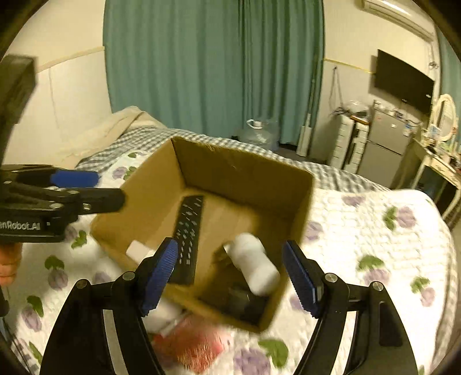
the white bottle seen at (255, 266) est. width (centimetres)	3.2
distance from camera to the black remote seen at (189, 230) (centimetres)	27.0
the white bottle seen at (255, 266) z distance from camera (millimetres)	159
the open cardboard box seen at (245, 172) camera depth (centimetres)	25.2
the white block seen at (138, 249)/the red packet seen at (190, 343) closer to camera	red packet
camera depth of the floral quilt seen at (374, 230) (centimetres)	21.9
